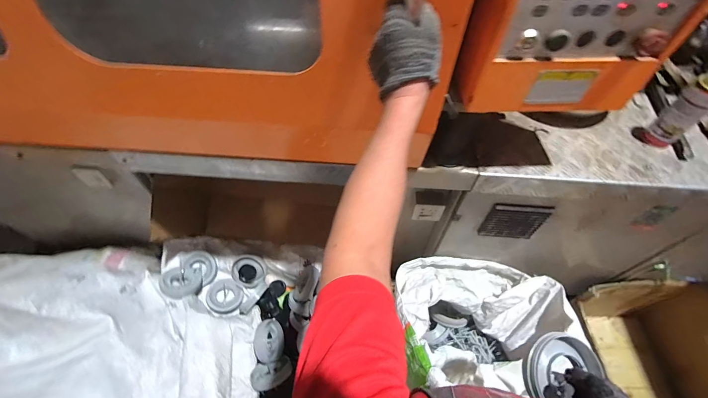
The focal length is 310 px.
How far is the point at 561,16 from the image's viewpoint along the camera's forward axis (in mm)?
451

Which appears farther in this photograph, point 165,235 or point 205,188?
point 205,188

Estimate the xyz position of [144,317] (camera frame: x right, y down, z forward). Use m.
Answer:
(-0.702, 0.397, 1.057)

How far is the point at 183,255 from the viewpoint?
1290 mm

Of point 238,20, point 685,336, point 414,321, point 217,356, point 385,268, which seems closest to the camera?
point 385,268

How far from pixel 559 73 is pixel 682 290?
118.9 centimetres

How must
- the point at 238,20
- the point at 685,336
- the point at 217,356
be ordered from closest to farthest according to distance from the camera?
the point at 238,20 → the point at 217,356 → the point at 685,336

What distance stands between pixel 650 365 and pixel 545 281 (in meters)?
0.798

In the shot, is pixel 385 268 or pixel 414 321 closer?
pixel 385 268

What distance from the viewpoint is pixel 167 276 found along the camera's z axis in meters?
1.145

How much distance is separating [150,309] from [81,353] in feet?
0.658

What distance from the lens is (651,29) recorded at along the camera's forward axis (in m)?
0.463

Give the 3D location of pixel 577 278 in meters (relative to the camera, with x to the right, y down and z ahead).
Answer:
(0.855, 0.303, 1.204)

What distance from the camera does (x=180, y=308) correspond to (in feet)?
3.555

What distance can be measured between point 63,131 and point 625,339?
207.9cm

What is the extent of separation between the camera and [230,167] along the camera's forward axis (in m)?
0.770

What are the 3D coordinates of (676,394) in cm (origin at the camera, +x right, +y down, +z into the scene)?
(122.8, 74.4, 119.7)

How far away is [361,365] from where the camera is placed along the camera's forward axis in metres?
0.228

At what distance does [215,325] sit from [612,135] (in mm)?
1287

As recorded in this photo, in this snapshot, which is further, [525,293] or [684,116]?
[525,293]

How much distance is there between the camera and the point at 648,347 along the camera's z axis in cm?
129.6

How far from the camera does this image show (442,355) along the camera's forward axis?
2.842 ft

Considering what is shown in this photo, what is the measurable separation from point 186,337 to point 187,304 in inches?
4.17
